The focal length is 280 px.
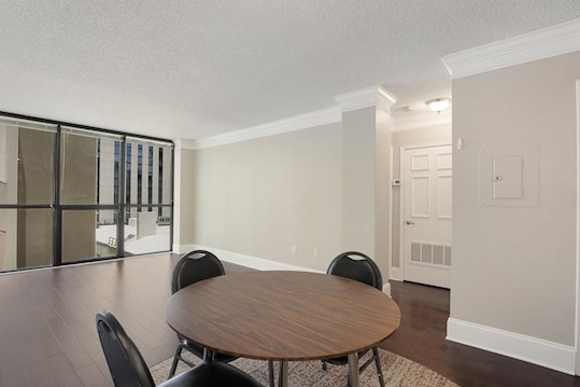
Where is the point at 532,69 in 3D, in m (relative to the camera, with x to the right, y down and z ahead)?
(1.97, -1.01, 2.41)

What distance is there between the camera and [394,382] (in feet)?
6.68

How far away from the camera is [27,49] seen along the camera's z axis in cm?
242

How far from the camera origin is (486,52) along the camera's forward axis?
2513 millimetres

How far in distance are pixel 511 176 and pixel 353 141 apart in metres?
1.68

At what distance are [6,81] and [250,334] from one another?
4055mm

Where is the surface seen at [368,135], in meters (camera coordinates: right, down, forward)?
(0.95, -0.71, 3.53)

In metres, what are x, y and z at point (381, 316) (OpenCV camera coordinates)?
(0.43, 0.58, 1.36)

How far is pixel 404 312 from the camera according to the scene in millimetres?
3331

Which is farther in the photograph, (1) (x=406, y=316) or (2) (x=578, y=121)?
(1) (x=406, y=316)

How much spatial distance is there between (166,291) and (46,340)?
1444 millimetres

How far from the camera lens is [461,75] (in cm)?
271

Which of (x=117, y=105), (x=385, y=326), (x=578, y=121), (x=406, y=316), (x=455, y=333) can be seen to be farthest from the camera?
(x=117, y=105)

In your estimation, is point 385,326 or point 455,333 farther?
point 455,333

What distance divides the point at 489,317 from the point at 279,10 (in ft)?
9.85

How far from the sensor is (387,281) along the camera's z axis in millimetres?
3897

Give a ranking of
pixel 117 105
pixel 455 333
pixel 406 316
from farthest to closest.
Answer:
pixel 117 105
pixel 406 316
pixel 455 333

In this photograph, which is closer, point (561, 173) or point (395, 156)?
point (561, 173)

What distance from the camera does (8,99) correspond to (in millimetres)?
3726

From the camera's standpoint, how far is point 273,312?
139 cm

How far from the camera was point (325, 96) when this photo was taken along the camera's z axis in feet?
12.0

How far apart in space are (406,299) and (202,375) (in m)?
3.18

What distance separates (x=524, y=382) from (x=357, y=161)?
2.48 meters
